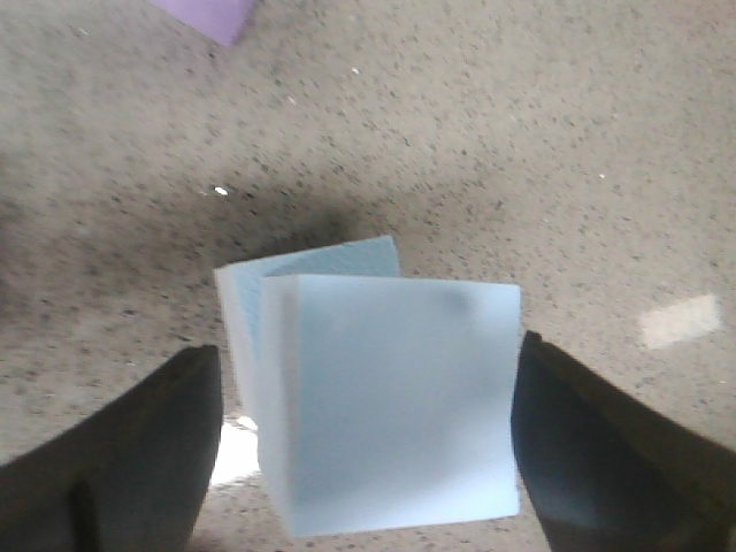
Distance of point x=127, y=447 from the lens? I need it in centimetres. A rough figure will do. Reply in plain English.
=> Roughly 8 centimetres from the viewpoint.
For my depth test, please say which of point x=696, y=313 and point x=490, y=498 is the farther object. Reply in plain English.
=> Point x=696, y=313 is farther.
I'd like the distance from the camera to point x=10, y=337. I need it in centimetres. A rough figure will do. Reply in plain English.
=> Estimated at 22 centimetres.
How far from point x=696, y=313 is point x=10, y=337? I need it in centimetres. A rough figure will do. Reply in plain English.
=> The distance is about 34 centimetres.
